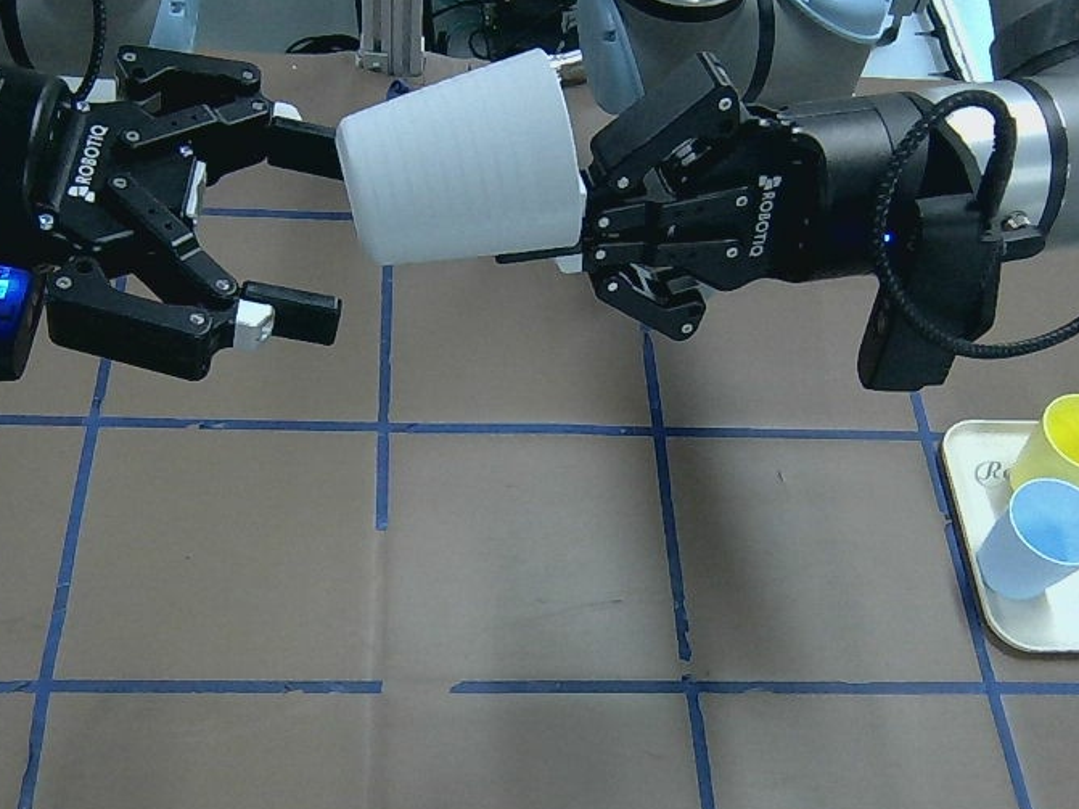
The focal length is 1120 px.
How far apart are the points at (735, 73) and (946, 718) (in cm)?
55.7
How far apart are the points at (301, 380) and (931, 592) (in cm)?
56.1
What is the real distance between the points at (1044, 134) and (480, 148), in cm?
23.4
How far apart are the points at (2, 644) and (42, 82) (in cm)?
54.9
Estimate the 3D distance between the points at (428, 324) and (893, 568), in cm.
45.7
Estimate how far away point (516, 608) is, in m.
0.890
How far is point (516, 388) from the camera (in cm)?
99.8
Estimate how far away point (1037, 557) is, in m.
0.855
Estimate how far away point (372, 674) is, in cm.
85.8
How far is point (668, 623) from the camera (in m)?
0.890
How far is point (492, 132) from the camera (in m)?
0.419
